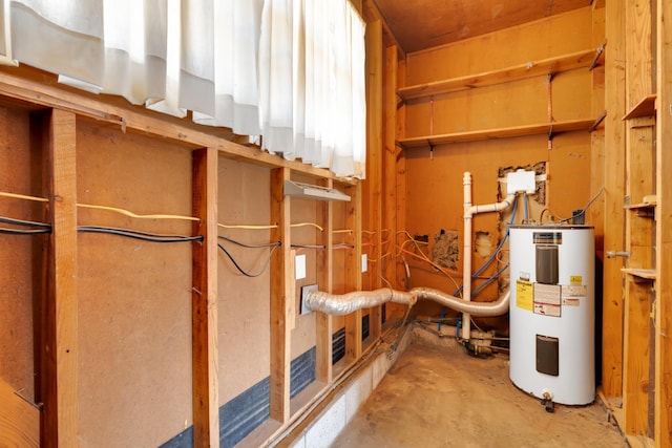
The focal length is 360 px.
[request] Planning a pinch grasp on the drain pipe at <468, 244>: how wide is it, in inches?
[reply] 2.0 in
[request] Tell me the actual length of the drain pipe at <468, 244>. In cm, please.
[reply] 127.6 cm
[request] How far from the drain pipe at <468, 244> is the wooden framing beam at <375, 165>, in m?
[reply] 0.974 m
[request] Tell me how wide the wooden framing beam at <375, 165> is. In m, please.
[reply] 0.093 m
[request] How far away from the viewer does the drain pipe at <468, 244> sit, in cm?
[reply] 276.5 cm
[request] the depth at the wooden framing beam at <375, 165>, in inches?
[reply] 100.7 in
